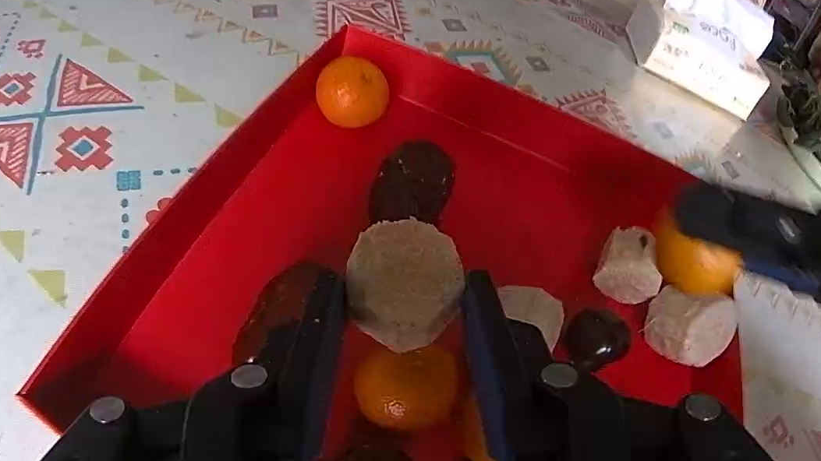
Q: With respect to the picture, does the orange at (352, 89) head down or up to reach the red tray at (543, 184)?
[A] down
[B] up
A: A
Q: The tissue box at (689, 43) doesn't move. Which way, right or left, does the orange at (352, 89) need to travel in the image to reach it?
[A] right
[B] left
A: A
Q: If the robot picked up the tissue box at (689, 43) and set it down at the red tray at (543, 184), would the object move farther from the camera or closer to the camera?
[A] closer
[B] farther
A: A
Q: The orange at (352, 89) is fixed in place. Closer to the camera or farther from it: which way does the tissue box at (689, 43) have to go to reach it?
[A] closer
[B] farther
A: A
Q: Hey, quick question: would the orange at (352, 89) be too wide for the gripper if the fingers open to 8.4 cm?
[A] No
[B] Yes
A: A
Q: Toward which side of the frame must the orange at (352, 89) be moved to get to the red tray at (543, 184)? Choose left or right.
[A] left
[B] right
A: B
